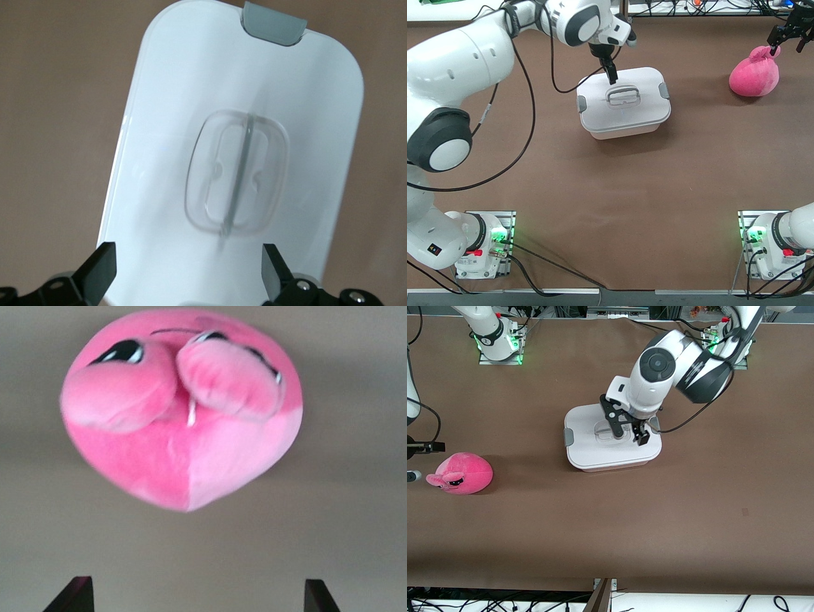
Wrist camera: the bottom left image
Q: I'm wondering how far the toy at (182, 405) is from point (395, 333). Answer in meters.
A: 0.243 meters.
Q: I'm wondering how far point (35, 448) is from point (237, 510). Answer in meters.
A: 0.225 meters.
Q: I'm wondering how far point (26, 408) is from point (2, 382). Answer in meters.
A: 0.031 meters.
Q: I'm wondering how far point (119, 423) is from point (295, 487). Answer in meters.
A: 0.274 meters.
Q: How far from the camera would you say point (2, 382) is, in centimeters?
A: 35.4 centimeters.
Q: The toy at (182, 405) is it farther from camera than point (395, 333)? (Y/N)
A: N.
